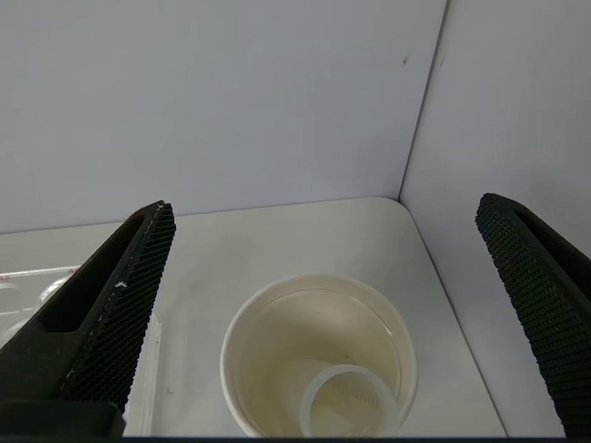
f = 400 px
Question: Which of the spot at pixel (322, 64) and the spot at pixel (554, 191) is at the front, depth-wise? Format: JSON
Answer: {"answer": "spot at pixel (554, 191)"}

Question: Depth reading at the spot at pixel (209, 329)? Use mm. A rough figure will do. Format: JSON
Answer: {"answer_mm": 267}

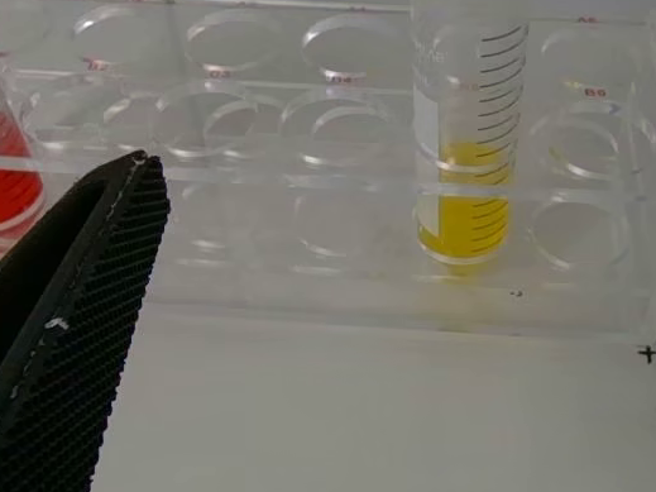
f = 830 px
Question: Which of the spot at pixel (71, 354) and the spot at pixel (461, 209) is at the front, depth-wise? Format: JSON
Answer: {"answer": "spot at pixel (71, 354)"}

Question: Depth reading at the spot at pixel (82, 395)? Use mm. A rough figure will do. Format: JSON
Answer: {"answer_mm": 99}

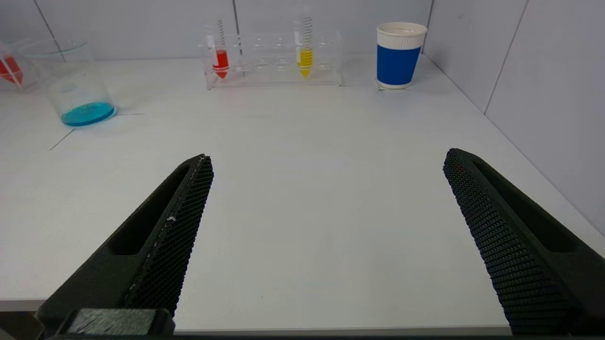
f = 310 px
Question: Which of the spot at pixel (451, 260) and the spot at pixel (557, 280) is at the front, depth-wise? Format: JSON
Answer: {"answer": "spot at pixel (557, 280)"}

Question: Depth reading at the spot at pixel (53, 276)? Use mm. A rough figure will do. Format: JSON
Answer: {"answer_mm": 250}

